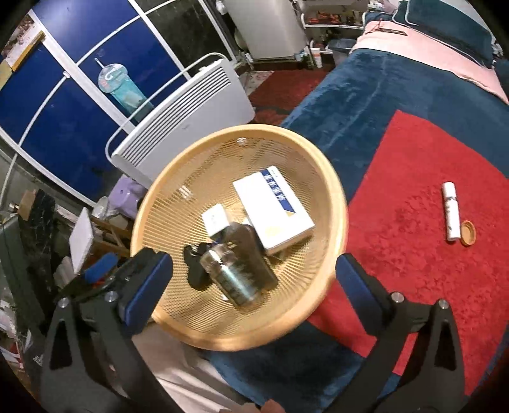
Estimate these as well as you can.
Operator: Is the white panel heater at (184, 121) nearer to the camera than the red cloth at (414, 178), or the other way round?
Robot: The red cloth.
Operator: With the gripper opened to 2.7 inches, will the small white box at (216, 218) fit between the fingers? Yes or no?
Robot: Yes.
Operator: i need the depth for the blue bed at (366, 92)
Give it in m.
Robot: 0.35 metres.
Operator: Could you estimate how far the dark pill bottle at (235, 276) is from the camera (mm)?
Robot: 211 millimetres.
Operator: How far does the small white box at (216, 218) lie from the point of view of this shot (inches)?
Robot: 12 inches.
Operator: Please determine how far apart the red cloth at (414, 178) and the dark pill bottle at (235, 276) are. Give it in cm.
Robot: 30 centimetres.
